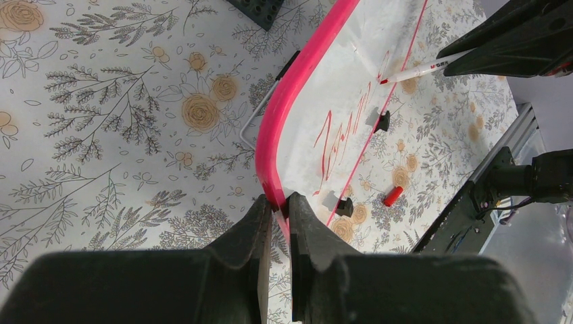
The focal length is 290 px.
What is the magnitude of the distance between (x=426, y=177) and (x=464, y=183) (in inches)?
4.97

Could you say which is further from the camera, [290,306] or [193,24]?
[290,306]

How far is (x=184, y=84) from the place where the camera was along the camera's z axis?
0.987 feet

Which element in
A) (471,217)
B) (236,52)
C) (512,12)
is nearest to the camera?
(512,12)

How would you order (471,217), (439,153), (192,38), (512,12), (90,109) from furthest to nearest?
(471,217) → (439,153) → (192,38) → (90,109) → (512,12)

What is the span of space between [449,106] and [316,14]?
33.0 centimetres

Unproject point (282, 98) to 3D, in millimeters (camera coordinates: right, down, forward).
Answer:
(-2, -23, 102)

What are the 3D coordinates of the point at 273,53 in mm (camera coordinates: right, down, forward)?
(-18, -138, 360)

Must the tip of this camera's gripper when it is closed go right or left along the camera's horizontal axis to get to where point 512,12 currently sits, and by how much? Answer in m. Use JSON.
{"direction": "right", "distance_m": 0.176}

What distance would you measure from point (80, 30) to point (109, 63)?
0.111ft

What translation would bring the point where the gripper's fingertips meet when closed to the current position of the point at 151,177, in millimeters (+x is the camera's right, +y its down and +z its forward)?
(-129, -6, 128)

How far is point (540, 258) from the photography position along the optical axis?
0.718 metres

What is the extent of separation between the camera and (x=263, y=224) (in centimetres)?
10.0

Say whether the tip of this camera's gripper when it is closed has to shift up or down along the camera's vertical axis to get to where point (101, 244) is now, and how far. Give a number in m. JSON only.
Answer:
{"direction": "down", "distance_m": 0.051}

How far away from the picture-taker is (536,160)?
540 millimetres

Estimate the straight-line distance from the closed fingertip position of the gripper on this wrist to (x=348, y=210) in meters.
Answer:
0.231

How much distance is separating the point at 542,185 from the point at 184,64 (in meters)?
0.619

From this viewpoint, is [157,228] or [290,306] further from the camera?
[290,306]

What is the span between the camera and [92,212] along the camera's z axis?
25.1 centimetres

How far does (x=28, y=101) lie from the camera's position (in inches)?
9.22

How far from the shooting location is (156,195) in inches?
10.97

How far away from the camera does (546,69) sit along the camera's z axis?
0.792 feet

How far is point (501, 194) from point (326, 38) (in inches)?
25.98

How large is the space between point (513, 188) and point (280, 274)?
51.8 centimetres

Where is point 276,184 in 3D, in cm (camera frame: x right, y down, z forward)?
(-0.5, 0.8, 11.9)

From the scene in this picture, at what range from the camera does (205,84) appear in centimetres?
31.2

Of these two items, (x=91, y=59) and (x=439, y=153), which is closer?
(x=91, y=59)
